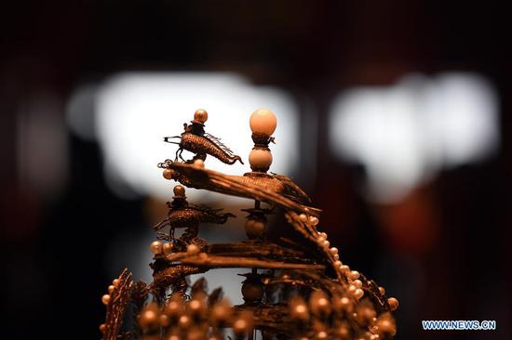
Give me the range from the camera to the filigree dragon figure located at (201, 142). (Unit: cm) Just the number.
54
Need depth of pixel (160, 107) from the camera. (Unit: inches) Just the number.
27
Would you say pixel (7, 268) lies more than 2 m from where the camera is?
no
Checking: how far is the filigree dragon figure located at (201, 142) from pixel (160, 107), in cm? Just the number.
17
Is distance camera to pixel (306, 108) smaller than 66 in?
yes
